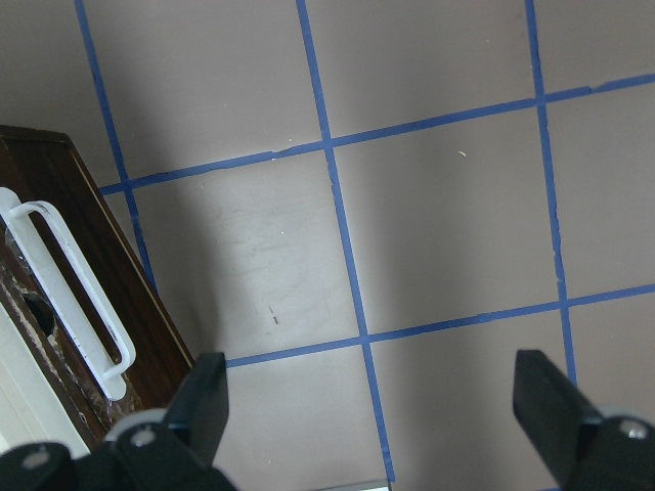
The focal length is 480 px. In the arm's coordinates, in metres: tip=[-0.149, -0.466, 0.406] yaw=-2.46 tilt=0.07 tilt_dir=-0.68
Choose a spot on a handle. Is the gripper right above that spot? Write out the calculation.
Handle: pixel (14, 212)
Spot straight below the gripper: (359, 230)
Gap right in the picture ≈ -0.282 m
Gap up in the picture ≈ 0.037 m
Picture right, in the arm's axes = (cos(yaw), sin(yaw)) = (cos(-2.46), sin(-2.46)) = (-0.777, -0.630)
Picture up, in the arm's axes = (-sin(yaw), cos(yaw)) = (0.630, -0.777)
Move = gap right · picture right + gap up · picture up = -0.282 · (-0.777, -0.630) + 0.037 · (0.630, -0.777) = (0.242, 0.149) m
Goal = tip + move = (-0.149, -0.466) + (0.242, 0.149) = (0.093, -0.317) m
Distance to move = √(0.242² + 0.149²) = 0.284 m
Lined up (within 0.02 m)? 0.284 ≥ 0.02, so no
